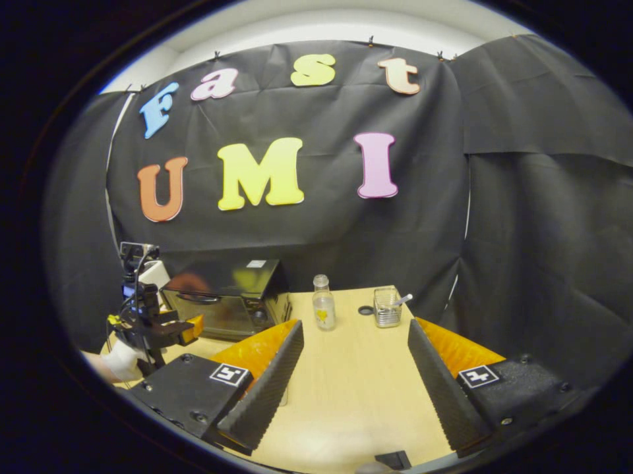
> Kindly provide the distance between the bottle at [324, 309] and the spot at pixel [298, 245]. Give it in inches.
~14.9 in
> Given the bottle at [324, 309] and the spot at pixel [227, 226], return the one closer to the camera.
The bottle at [324, 309]
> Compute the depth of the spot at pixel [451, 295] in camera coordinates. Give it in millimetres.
~895 mm
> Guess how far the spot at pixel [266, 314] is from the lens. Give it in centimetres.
~46.5 cm
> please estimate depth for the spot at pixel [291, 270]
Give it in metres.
~0.896 m
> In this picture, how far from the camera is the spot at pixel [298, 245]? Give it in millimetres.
~868 mm
